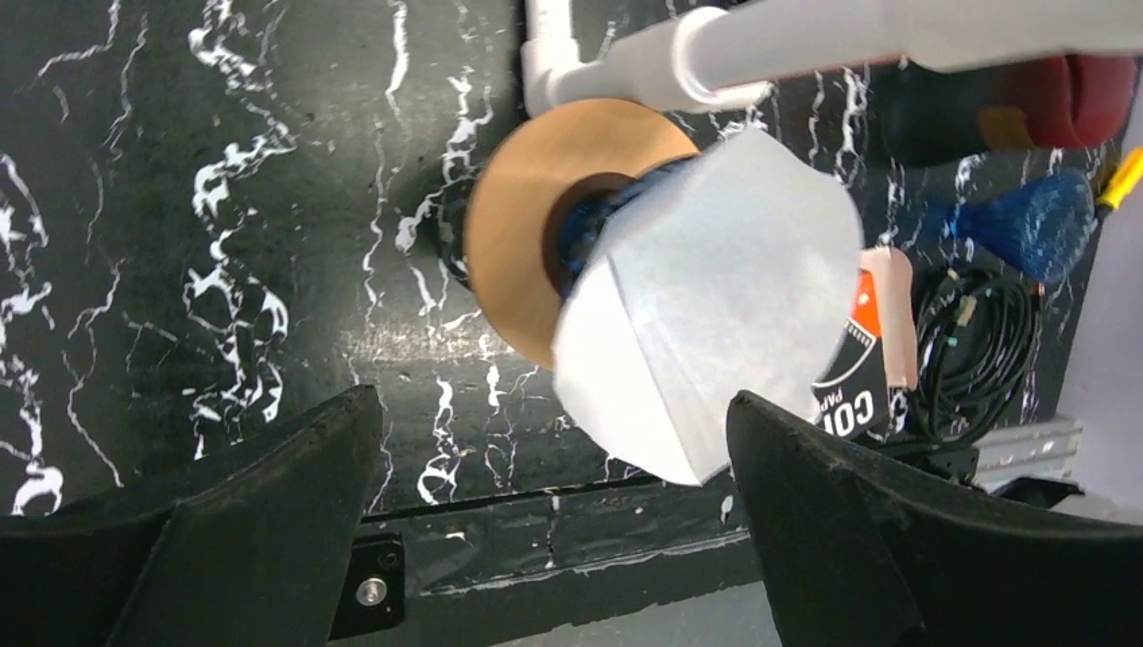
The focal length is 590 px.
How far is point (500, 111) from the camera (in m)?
0.363
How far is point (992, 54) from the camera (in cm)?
12.6
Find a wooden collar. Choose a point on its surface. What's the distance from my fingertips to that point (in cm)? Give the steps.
Where the fingertips would meet: at (551, 398), depth ≈ 14.9 cm
Wooden collar: at (519, 229), depth ≈ 23.6 cm
Forward = object depth − fingertip depth = 23.6 − 14.9 = 8.7 cm
Right of the fingertips ≈ -1.4 cm
Down from the fingertips ≈ -5.8 cm
Distance = √(forward² + right² + down²) = √(8.7² + (-1.4)² + (-5.8)²) = 10.5 cm
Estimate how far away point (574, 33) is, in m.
0.369
